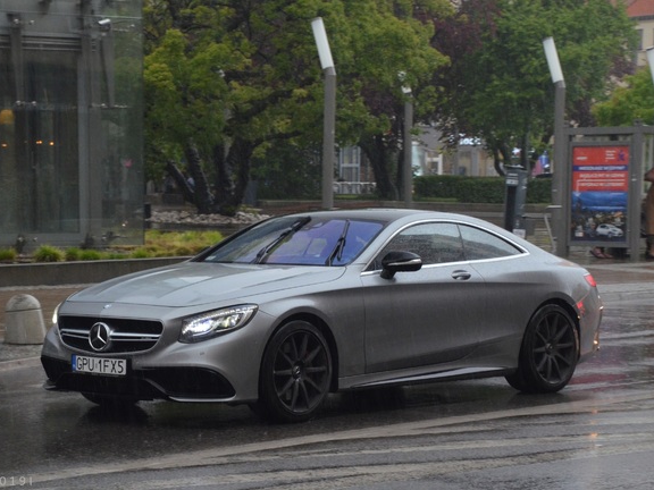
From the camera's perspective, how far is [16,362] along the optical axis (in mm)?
12511

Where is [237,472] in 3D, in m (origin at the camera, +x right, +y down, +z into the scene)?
(-0.48, 1.22, 7.42)

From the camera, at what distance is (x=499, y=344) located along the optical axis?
10377mm

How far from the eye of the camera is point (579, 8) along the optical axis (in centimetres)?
6071

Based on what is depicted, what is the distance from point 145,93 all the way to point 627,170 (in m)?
15.9

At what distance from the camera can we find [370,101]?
5570 cm

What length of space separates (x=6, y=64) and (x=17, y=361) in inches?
514

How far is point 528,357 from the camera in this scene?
1057 cm

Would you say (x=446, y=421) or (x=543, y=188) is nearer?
(x=446, y=421)

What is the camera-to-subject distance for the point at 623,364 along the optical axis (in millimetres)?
12786

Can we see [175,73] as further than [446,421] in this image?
Yes

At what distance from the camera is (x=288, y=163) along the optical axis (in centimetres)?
6574

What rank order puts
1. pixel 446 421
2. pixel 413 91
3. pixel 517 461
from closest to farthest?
1. pixel 517 461
2. pixel 446 421
3. pixel 413 91

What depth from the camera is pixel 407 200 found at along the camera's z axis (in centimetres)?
3358

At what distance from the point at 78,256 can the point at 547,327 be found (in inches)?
523

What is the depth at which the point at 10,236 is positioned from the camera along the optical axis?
2449cm

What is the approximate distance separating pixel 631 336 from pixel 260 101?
90.2ft

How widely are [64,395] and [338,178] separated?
207ft

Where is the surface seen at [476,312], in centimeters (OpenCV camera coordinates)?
(110, 50, 1024)

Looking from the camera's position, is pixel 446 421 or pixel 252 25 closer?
pixel 446 421

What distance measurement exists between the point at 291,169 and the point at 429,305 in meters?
56.2

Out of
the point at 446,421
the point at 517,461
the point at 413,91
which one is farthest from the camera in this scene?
the point at 413,91

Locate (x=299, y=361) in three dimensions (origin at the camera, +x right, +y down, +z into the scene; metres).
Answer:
(-0.18, 0.75, 8.98)
